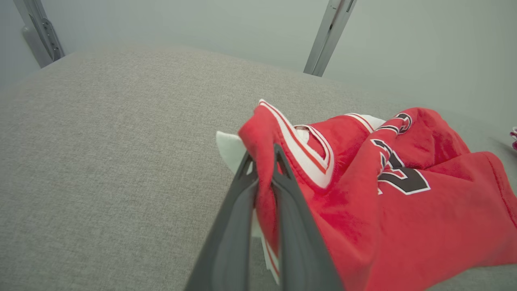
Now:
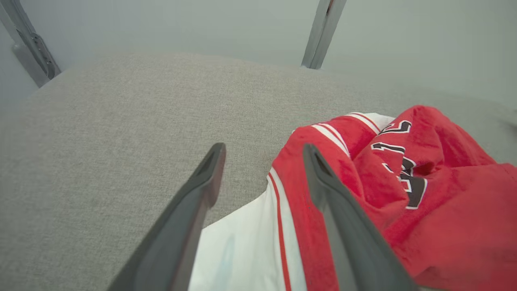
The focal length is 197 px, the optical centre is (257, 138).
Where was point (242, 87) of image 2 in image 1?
[245, 82]
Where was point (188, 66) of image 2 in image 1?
[194, 58]
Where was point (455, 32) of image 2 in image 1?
[451, 54]
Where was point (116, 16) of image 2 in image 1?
[128, 10]
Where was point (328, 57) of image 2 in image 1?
[329, 69]
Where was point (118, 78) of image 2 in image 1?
[125, 62]
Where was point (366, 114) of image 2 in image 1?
[362, 115]
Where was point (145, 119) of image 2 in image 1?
[148, 100]
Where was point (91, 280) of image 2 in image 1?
[78, 242]
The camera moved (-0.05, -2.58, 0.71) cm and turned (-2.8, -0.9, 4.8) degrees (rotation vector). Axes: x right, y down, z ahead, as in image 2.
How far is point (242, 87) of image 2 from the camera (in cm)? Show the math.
Same point in image 1: (245, 82)
Lens distortion: small
Without the rotation = (245, 82) rotated by (2.8, 0.9, -4.8) degrees = (243, 73)
Shift in y = 73 − 87 = -14 px
Pixels from centre = 73 − 138 = -65 px
Depth = (focal length × move down − pixels from centre × move ahead) ÷ shift = (197 × (-2.58) − (-65) × 0.71) ÷ (-14) = (-508.26 − (-46.15)) ÷ (-14) = -462.11 ÷ (-14) = 33.0 cm
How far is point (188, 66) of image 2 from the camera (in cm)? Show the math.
Same point in image 1: (194, 58)
Lens distortion: small
Without the rotation = (194, 58) rotated by (2.8, 0.9, -4.8) degrees = (189, 53)
Shift in y = 53 − 66 = -13 px
Pixels from centre = 53 − 138 = -85 px
Depth = (focal length × move down − pixels from centre × move ahead) ÷ shift = (197 × (-2.58) − (-85) × 0.71) ÷ (-13) = (-508.26 − (-60.35)) ÷ (-13) = -447.91 ÷ (-13) = 34.5 cm
